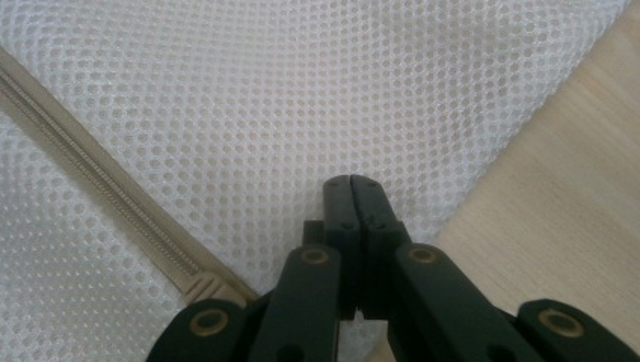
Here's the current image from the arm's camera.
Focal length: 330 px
- the spot at [468, 89] camera range: 4.3 inches
- viewer distance to the spot at [110, 223]: 4.0 inches
- lens-to-spot at [94, 103] distance: 4.3 inches
- the spot at [110, 76] depth from viewpoint: 4.4 inches
- lens-to-spot at [322, 91] distance: 4.5 inches
- the spot at [616, 290] depth estimate: 4.1 inches
